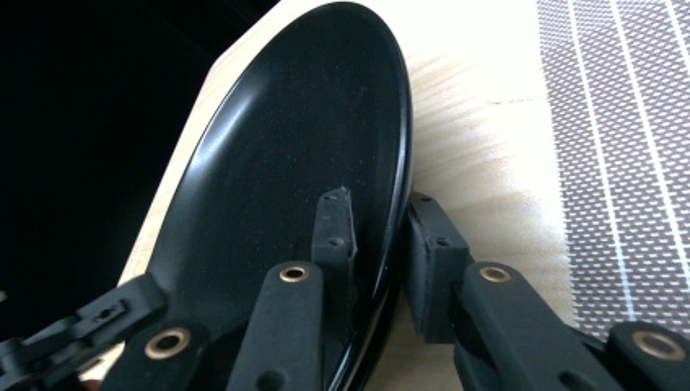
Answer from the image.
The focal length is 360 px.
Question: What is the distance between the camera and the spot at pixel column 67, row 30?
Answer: Around 1120 mm

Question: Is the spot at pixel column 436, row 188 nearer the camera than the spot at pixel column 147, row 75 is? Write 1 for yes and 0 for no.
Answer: 1

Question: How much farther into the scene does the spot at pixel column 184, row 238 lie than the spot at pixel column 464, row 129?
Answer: Around 62 mm

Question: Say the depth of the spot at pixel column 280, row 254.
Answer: Around 173 mm

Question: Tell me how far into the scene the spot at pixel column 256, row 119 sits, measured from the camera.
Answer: Around 221 mm

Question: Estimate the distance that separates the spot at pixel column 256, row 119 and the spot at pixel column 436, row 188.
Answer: Around 124 mm

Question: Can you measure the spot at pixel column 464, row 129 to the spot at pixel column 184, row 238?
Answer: Around 174 mm

